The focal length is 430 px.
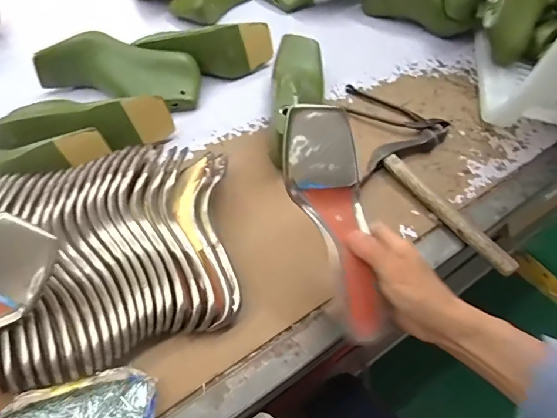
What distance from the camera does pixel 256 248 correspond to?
0.578 metres

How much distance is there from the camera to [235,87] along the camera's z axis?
0.689 meters

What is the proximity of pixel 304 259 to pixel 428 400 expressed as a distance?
11.26 inches

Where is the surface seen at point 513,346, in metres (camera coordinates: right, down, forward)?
(0.196, 0.115, 0.348)

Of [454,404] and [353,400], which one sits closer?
[454,404]

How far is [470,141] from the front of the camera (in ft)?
2.077

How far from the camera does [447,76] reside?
0.734 metres

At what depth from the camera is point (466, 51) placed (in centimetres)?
76.6

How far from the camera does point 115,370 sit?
39.1 cm

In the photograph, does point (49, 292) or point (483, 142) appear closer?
point (49, 292)

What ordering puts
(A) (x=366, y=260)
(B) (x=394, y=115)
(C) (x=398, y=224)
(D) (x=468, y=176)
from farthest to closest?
(B) (x=394, y=115) > (D) (x=468, y=176) > (C) (x=398, y=224) > (A) (x=366, y=260)

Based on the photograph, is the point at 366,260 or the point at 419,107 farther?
the point at 419,107

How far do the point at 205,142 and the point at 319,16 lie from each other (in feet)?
1.338

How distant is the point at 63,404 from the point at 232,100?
1.538 ft

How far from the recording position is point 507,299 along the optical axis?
1257 mm

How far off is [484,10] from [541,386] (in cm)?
62.8

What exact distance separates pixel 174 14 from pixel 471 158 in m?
0.572

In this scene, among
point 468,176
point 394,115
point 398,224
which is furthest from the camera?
point 394,115

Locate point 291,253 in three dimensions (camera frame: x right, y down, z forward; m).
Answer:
(0.018, 0.060, 0.563)

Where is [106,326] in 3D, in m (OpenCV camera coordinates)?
(-0.162, 0.111, 0.392)

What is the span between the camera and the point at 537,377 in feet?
1.108

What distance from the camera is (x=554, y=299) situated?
1275 millimetres

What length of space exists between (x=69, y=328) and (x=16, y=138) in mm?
292
